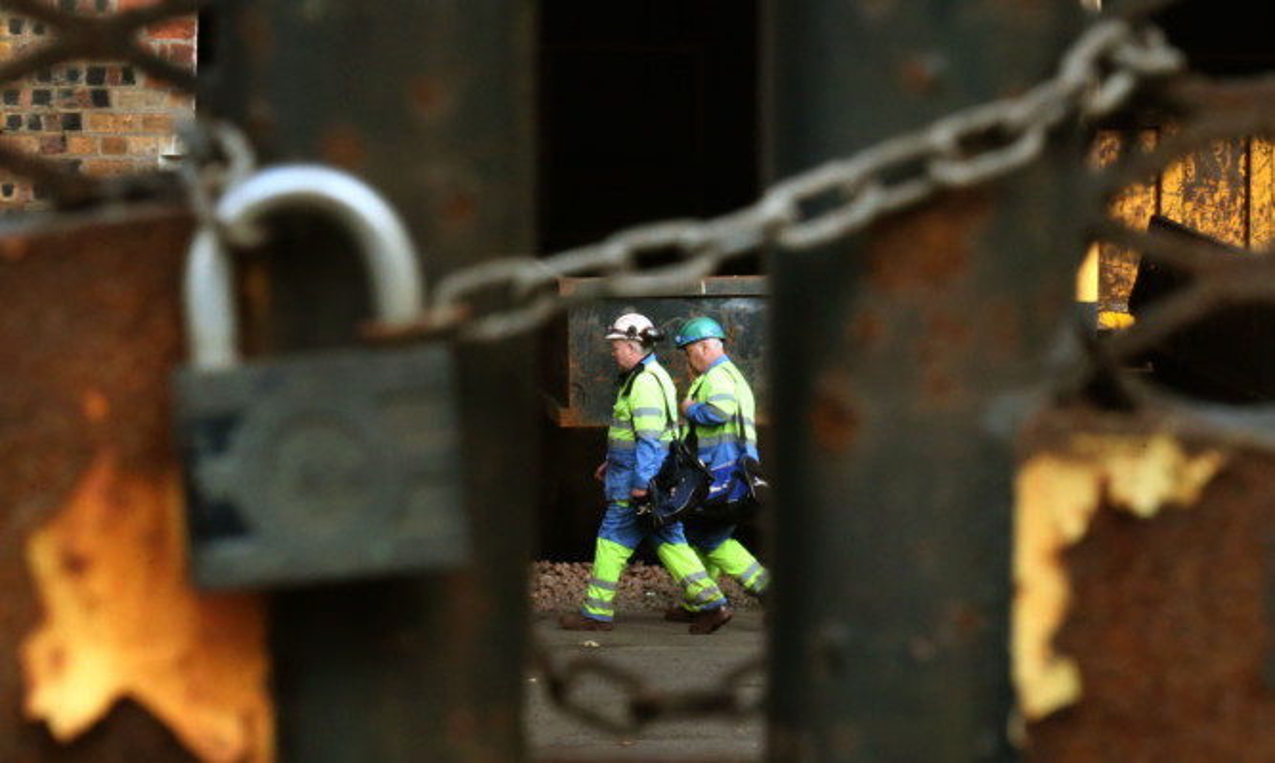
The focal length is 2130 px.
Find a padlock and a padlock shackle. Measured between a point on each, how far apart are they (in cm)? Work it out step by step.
Padlock: pixel (316, 415), depth ≈ 50.4 cm
Padlock shackle: pixel (297, 196), depth ≈ 50.9 cm
Difference in the image plane ≈ 5.3 cm
Depth difference = 50.9 - 50.4 = 0.5 cm
Distance = √(difference in the image plane² + depth difference²) = √(5.3² + 0.5²) = 5.3 cm
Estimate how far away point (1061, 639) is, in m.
0.54
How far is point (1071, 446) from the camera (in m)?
0.54
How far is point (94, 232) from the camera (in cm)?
52.9
